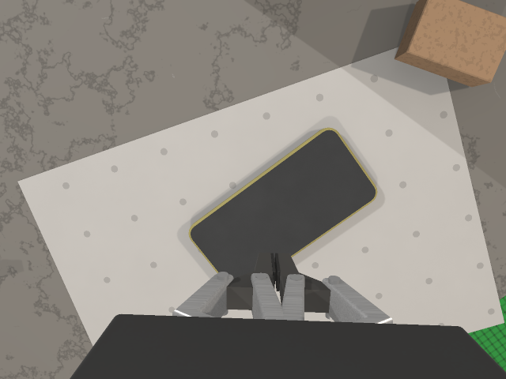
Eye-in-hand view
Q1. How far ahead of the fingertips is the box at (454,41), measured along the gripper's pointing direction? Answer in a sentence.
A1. Only counting the approach direction, the box at (454,41) is forward of the fingertip plane by 109mm.

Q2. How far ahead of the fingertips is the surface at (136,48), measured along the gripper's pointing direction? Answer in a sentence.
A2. Only counting the approach direction, the surface at (136,48) is forward of the fingertip plane by 134mm.

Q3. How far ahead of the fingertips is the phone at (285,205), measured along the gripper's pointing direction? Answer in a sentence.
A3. Only counting the approach direction, the phone at (285,205) is forward of the fingertip plane by 118mm.

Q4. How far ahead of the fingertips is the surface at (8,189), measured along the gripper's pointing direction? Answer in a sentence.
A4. Only counting the approach direction, the surface at (8,189) is forward of the fingertip plane by 128mm.

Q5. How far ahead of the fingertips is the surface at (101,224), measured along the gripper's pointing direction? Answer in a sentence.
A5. Only counting the approach direction, the surface at (101,224) is forward of the fingertip plane by 125mm.

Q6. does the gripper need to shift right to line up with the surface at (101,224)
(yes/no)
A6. no

